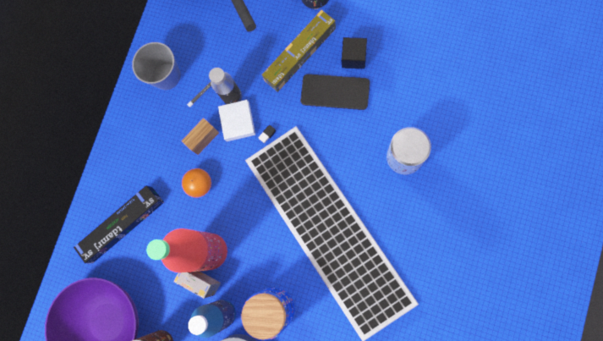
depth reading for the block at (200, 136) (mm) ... 1056
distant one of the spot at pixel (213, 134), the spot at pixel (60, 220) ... spot at pixel (60, 220)
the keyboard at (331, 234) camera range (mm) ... 1033
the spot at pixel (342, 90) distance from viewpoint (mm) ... 1086
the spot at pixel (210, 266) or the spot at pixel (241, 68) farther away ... spot at pixel (241, 68)
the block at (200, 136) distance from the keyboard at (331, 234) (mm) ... 339
